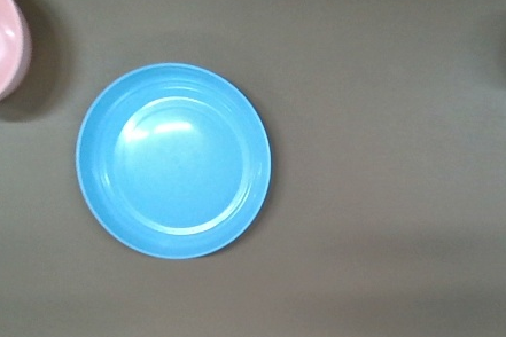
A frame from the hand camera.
How broad is the blue plate in meters? Leave out the unit. 0.199
Depth reading at the blue plate in meters? Leave out the unit. 0.470
